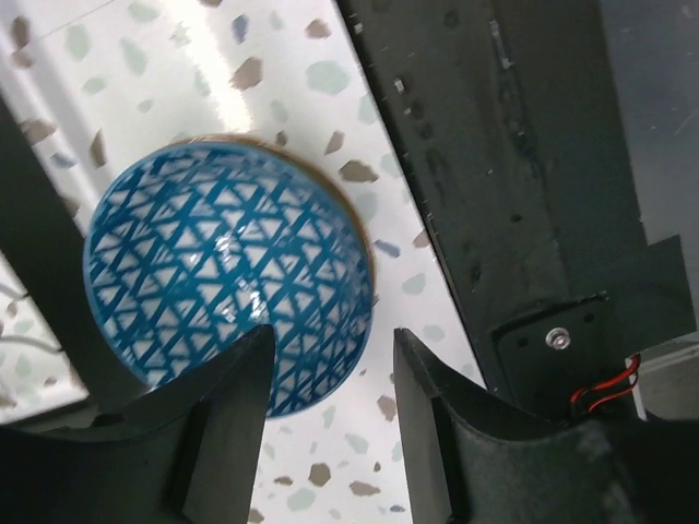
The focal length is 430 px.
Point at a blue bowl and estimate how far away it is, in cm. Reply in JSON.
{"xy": [214, 239], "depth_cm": 20.1}
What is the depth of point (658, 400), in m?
0.276
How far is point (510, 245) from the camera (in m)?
0.240
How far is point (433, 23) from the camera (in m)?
0.202
